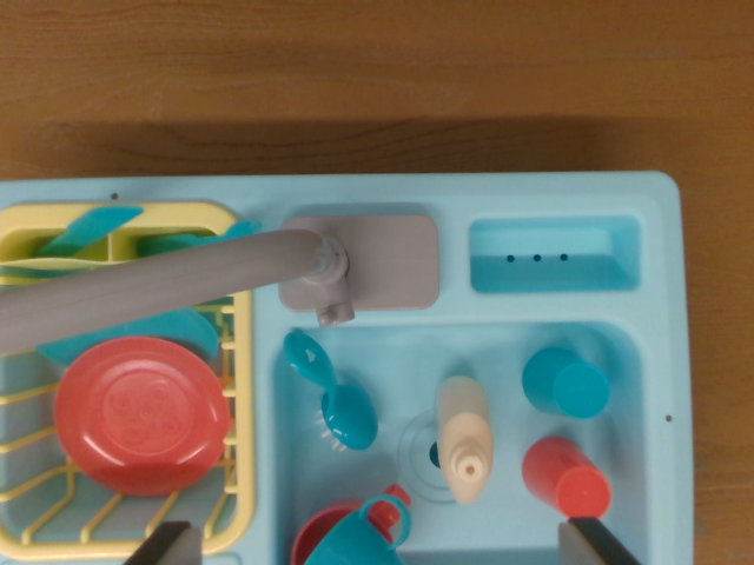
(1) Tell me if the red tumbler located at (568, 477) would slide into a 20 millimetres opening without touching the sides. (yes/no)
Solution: No
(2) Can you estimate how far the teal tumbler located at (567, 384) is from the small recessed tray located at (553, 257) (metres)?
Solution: About 0.080 metres
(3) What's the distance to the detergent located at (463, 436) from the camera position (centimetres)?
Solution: About 36.3 centimetres
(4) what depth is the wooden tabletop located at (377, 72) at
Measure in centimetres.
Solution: About 48.6 centimetres
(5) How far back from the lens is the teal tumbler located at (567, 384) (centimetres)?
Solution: About 39.4 centimetres
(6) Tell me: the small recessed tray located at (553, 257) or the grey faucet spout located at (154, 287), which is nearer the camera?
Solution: The grey faucet spout
